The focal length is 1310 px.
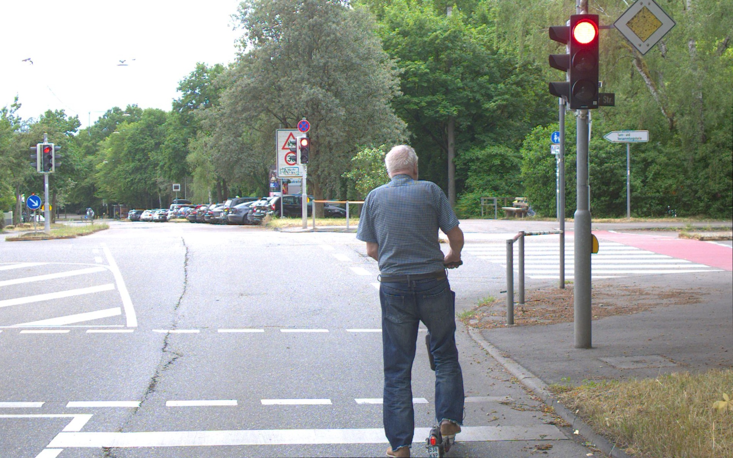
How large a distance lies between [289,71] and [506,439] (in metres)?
44.8

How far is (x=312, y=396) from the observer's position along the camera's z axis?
9.92 m

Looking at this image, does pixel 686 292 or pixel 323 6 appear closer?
pixel 686 292

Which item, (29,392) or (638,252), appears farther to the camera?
(638,252)

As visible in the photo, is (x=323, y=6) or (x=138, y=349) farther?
(x=323, y=6)

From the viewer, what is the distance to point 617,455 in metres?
7.60

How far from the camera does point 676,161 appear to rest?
43.4m

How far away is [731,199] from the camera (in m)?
42.9

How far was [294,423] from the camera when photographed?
8.94m

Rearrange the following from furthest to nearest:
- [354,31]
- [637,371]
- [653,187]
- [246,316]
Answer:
[354,31] > [653,187] > [246,316] > [637,371]

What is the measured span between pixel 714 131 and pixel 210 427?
119 ft

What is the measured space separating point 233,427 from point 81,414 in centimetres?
120

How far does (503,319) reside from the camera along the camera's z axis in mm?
15666

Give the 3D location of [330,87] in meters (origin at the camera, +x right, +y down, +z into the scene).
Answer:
(-1.30, -5.22, 50.27)

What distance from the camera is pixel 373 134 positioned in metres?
53.0

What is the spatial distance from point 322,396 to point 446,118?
5164 centimetres

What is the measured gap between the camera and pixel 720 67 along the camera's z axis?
4226 cm

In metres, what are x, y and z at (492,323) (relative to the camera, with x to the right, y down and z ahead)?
(1.49, 1.14, 15.20)

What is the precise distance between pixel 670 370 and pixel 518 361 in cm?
158

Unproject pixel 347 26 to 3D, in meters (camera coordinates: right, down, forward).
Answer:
(-0.62, -7.62, 50.78)

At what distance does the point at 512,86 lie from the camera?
60.9 metres

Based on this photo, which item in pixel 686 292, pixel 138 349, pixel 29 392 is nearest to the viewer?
pixel 29 392

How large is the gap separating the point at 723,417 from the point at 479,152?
54.3 metres
